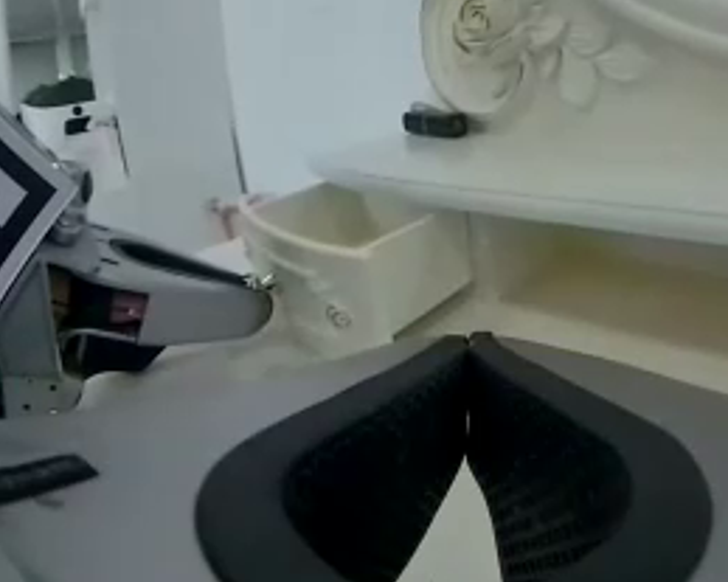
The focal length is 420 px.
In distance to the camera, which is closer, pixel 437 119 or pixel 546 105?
pixel 546 105

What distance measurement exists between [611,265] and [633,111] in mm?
109

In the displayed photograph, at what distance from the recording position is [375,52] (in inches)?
17.10

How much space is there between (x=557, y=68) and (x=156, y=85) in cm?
86.0

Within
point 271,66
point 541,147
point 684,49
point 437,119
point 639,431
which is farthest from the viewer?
point 271,66

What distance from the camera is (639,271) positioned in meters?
0.252

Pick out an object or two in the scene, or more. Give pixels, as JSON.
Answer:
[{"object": "open drawer", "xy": [335, 246]}]

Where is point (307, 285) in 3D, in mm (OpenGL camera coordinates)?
(-33, 3, -267)

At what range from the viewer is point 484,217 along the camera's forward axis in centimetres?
24.2

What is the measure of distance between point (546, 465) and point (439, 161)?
0.240 m

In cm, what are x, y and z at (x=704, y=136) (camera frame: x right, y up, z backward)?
(20.5, 7.9, -19.4)

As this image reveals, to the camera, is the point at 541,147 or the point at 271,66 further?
the point at 271,66

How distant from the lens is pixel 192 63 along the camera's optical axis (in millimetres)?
839

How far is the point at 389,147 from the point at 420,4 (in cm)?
15.1

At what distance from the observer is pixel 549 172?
224 mm

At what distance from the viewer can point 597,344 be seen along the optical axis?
22.5cm

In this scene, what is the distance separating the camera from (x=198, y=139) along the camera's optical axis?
36.04 inches

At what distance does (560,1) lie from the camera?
22.1 centimetres
